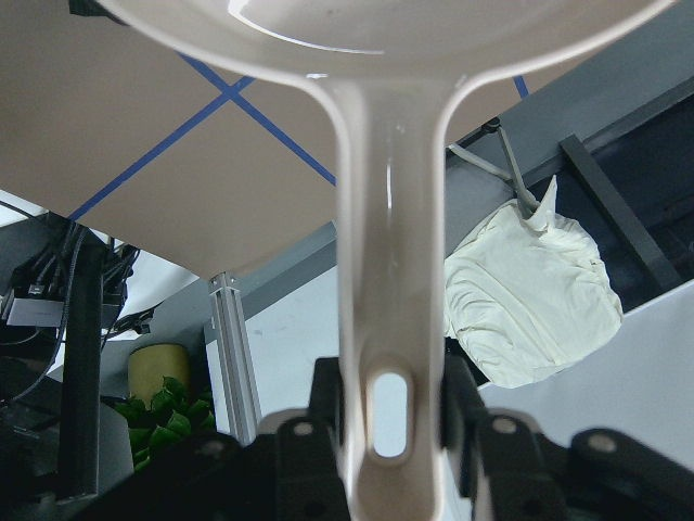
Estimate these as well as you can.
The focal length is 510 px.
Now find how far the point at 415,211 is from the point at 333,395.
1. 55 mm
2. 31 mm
1.
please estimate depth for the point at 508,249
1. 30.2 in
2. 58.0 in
2.
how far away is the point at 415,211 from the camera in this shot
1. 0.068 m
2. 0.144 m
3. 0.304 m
2.
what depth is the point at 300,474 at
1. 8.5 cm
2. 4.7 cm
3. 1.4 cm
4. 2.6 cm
1.
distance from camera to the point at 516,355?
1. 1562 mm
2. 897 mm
1.
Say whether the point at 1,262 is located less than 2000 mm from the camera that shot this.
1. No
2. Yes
2.
